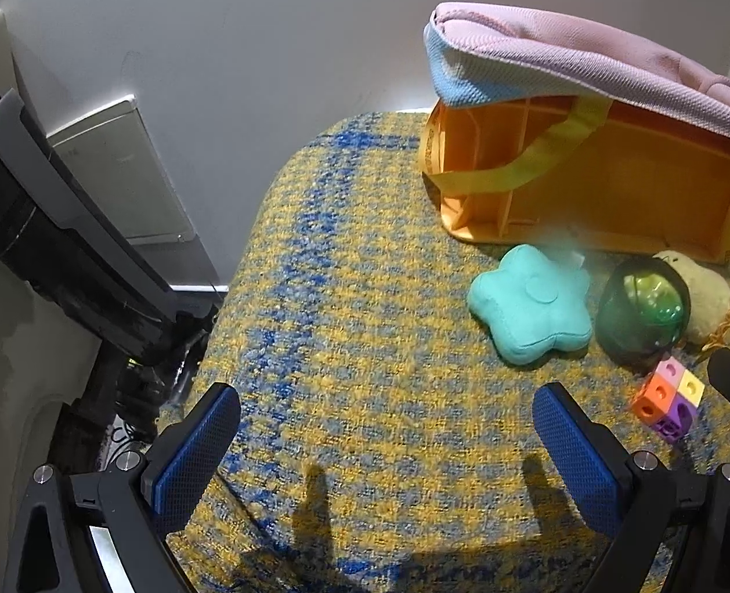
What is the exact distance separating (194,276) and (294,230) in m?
0.614

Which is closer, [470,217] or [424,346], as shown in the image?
[424,346]

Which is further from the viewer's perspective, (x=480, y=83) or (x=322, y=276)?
(x=322, y=276)

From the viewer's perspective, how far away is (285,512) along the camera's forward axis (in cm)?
15.0

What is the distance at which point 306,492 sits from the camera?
0.512ft

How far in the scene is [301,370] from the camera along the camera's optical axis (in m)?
0.199

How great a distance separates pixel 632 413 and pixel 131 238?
2.852 feet

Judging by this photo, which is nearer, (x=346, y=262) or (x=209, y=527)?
(x=209, y=527)

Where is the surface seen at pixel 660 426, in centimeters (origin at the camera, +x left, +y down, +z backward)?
(-16.7, 7.7, -14.2)

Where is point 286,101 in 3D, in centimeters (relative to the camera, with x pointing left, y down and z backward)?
(10.9, -26.2, -42.6)

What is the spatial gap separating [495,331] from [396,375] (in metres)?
0.059

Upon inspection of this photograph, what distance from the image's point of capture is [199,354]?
70.2 cm

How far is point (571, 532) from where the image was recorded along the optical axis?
0.125 metres

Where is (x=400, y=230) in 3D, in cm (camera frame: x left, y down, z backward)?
(-2.5, -4.8, -25.7)

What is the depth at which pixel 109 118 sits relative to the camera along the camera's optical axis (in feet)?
1.402

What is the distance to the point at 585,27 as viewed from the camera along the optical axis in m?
0.214

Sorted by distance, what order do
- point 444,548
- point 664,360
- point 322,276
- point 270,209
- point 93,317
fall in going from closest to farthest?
point 444,548 < point 664,360 < point 322,276 < point 270,209 < point 93,317

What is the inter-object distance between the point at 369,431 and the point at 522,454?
0.261ft

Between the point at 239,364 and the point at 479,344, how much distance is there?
0.466 feet

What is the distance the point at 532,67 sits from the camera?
0.421 feet

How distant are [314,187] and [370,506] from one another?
0.251 metres

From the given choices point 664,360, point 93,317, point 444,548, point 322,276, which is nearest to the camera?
point 444,548

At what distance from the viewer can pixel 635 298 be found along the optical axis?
0.502 feet
